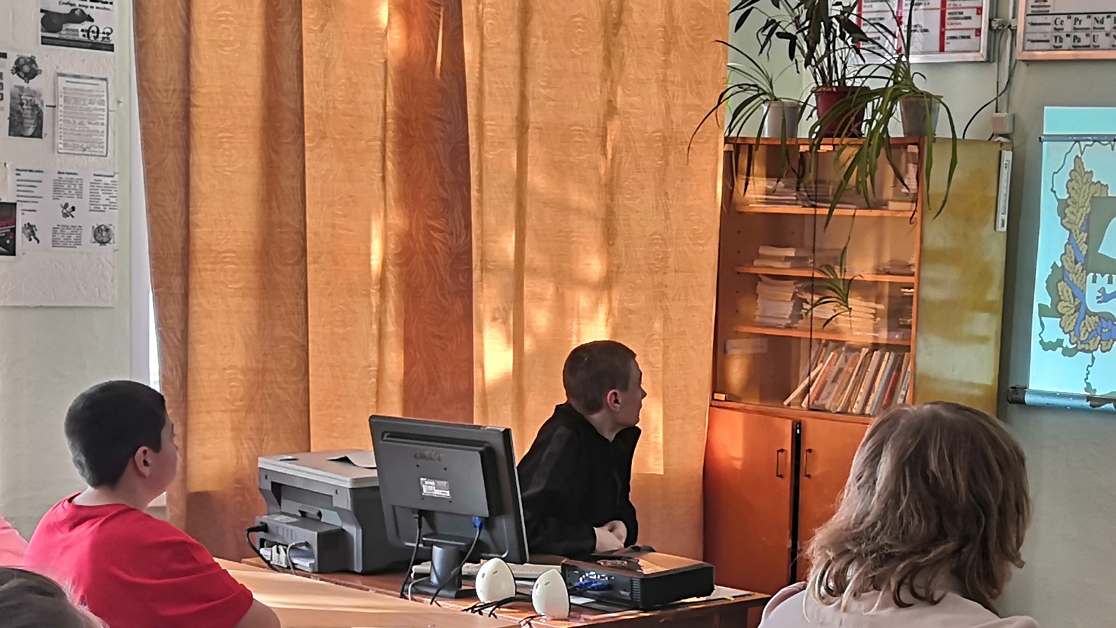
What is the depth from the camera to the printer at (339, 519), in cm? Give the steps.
Edge pixels: (251, 547), (406, 547)
Actual size across the line of sight ≈ 35.3 cm
Size in the image = 406 − 251 = 155 px
Focal length ≈ 2020 px
Depth = focal length × actual size ÷ size in the image = 2020 × 35.3 ÷ 155 = 460.0 cm
